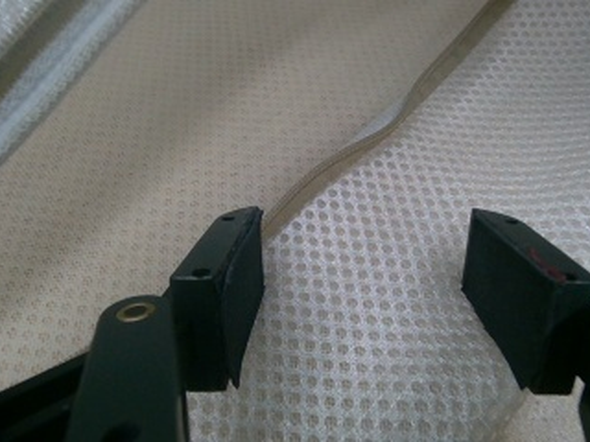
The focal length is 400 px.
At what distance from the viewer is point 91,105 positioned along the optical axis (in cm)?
14.3

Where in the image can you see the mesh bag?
(378, 332)

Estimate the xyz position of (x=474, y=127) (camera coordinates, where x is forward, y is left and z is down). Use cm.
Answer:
(12.8, -6.0, -3.1)

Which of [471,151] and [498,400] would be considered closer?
[498,400]

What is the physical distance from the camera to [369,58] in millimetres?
147

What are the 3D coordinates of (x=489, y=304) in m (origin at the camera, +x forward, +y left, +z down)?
(0.081, -0.041, 0.018)

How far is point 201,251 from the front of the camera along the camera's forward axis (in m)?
0.077

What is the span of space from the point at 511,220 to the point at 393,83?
0.250ft

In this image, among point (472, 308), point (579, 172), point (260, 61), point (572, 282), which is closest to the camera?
point (572, 282)

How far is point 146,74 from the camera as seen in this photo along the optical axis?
14.9 centimetres

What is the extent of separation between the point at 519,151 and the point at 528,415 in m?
0.079

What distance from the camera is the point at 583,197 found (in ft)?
0.361

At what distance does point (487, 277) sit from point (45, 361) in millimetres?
98

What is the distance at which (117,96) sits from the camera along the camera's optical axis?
0.474ft

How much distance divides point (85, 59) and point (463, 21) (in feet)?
0.478

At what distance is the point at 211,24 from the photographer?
16.0 cm

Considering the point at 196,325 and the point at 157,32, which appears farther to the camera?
the point at 157,32

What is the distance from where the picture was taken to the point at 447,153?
0.407 ft
